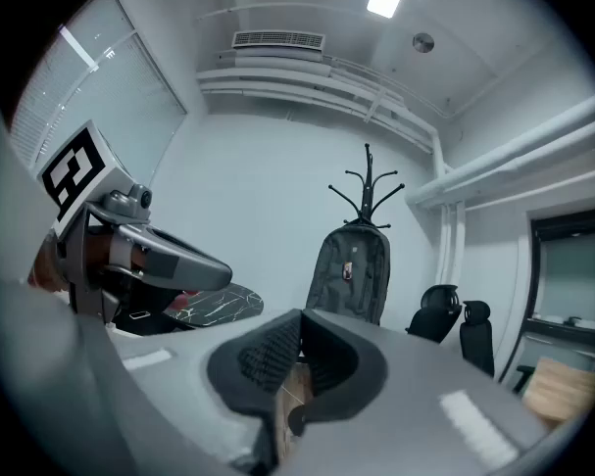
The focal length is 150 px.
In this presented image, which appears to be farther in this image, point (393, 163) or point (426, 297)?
point (393, 163)

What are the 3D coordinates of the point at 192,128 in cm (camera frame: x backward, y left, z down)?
(-139.9, 134.7, -137.8)

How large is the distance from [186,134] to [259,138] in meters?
1.00

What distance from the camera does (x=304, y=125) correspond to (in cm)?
147.0

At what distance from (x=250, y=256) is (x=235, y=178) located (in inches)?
31.22

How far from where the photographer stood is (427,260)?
1439 millimetres

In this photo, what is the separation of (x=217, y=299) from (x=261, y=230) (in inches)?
27.29

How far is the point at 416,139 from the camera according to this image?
1256 mm

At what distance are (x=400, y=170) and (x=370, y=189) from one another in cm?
135.5

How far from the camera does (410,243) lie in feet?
4.72

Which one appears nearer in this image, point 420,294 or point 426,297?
point 426,297

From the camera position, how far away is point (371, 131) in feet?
4.95

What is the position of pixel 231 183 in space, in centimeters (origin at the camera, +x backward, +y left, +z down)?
(-137.8, 66.5, -54.6)

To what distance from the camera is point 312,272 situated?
4.379ft

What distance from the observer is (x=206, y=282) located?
4.55 inches

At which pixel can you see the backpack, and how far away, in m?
(351, 274), 0.571 m

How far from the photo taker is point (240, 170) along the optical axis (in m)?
1.39

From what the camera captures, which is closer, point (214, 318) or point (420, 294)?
point (214, 318)
